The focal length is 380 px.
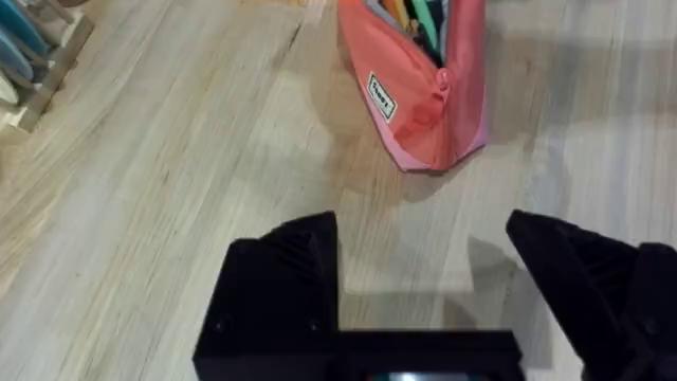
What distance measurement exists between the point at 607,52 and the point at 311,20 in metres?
0.26

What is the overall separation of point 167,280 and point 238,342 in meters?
0.20

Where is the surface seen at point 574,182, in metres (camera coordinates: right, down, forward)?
(0.184, -0.009, 0.297)

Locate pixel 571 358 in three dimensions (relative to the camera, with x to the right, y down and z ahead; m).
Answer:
(0.159, 0.110, 0.258)

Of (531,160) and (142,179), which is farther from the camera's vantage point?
(142,179)

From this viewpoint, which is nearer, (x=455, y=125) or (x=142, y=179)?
(x=455, y=125)

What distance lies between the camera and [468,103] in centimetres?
25.1

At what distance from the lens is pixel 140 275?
0.987 ft

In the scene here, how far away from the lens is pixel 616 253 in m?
0.16

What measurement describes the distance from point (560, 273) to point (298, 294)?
11.2 centimetres

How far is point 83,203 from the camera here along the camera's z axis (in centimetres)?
32.5

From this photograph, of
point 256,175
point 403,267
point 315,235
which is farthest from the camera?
point 256,175

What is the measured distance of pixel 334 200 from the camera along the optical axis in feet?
1.01

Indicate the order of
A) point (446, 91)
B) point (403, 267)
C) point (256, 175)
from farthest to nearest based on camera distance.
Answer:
point (256, 175)
point (403, 267)
point (446, 91)

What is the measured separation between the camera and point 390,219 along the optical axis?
0.30 metres

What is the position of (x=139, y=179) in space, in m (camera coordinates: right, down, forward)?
(-0.167, -0.013, 0.328)

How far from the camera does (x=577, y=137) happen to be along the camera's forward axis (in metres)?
0.31

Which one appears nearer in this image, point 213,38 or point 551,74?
point 551,74

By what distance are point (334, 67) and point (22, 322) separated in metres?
0.33

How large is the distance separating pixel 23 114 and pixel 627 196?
50.5cm

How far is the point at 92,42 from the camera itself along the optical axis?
38.1 cm

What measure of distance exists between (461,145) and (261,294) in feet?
0.62

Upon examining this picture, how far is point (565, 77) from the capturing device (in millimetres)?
326
